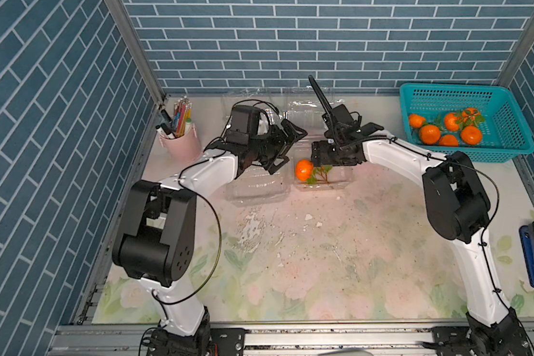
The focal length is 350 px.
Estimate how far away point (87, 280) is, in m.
0.879
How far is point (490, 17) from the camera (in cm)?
104.1
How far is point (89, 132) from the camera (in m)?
0.876
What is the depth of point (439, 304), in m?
0.813
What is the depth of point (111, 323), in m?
0.789
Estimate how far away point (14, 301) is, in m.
0.660
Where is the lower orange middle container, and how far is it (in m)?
(471, 112), 1.104 m
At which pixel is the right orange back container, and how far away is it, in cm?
(470, 135), 107.9 cm
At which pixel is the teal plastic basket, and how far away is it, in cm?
(505, 137), 108.4 cm
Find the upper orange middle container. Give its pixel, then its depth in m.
(451, 119), 1.096 m
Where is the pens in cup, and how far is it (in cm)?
(173, 126), 100.5 cm
